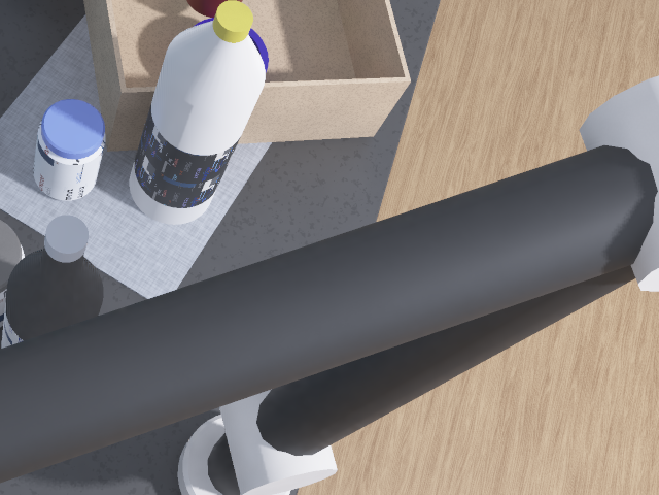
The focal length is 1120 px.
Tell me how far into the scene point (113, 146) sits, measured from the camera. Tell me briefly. Close to 45.3 inches.
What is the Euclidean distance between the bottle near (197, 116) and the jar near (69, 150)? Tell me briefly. Around 6.0 inches.
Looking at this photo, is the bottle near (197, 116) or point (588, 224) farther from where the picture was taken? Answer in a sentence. The farther one is the bottle near (197, 116).
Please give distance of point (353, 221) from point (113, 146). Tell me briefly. Roughly 10.5 inches in a straight line.
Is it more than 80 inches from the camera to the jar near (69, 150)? Nope.
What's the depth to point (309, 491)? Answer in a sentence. Point (309, 491) sits about 75.3 inches away.
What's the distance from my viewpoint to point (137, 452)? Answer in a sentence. It's roughly 41.3 inches from the lens.
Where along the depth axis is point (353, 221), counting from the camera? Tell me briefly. Somewhere near 47.8 inches.
